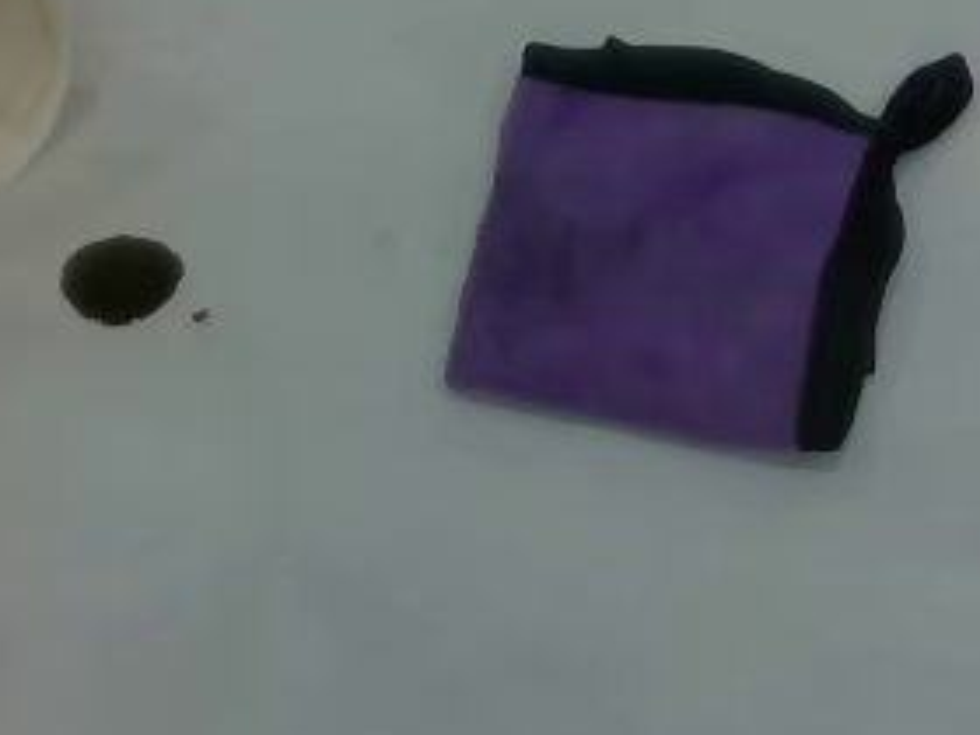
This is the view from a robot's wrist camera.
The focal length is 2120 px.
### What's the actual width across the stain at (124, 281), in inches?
Around 1.2in, I'd say.

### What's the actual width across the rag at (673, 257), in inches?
Around 4.6in, I'd say.

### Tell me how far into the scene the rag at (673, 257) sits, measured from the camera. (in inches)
The camera is 22.9in from the rag at (673, 257).

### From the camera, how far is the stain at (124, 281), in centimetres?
59.8cm, roughly.

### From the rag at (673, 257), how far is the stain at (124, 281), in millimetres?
Straight line: 154mm.

